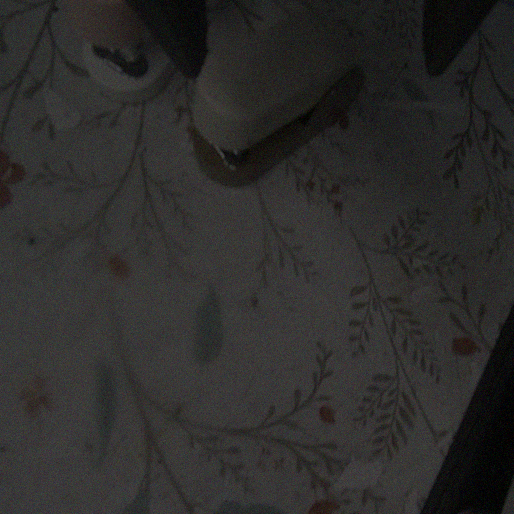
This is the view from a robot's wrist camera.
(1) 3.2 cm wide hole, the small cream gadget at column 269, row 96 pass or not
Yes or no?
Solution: No.
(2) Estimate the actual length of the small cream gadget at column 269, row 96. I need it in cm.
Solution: 6.2
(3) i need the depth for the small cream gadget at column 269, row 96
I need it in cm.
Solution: 12.2
